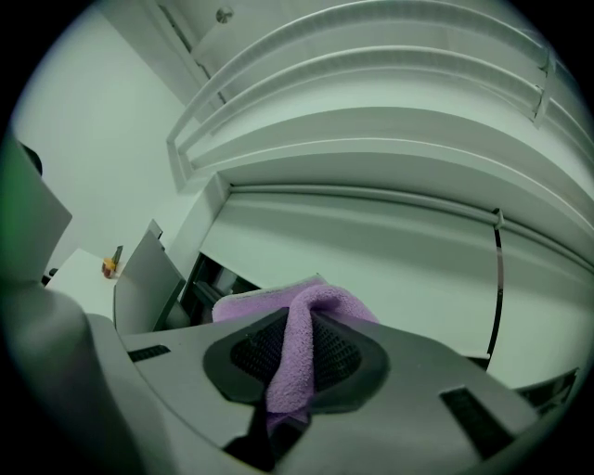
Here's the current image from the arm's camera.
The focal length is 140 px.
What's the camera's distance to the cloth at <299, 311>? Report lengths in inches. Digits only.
4.0
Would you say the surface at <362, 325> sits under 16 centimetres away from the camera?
yep
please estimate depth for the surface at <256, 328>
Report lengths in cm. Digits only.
7.4
